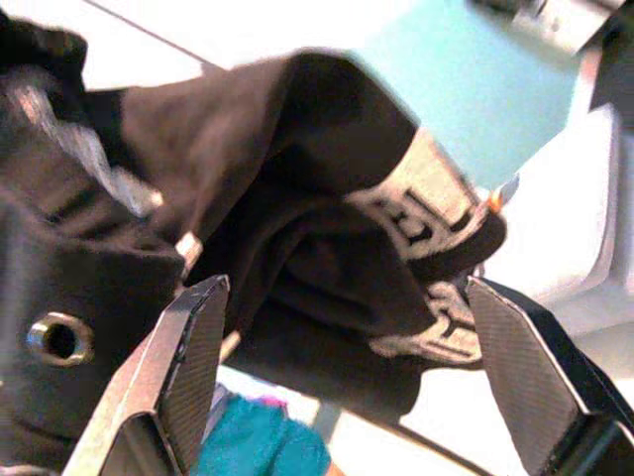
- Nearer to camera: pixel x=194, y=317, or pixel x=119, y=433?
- Pixel x=119, y=433
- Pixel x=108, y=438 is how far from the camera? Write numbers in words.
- Sixty-four millimetres
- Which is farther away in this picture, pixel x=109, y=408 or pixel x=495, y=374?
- Pixel x=495, y=374
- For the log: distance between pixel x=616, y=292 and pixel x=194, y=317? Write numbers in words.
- Nine hundred forty-seven millimetres
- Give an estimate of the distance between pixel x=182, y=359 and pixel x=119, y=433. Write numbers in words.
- Sixteen millimetres
